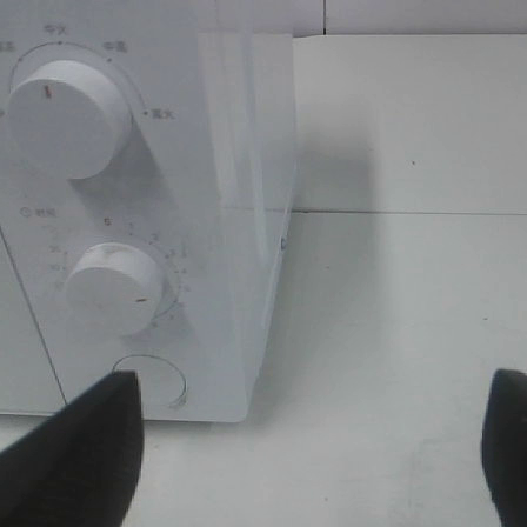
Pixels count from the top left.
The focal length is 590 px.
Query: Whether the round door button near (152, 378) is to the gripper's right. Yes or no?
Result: No.
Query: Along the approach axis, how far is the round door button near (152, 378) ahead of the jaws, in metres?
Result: 0.149
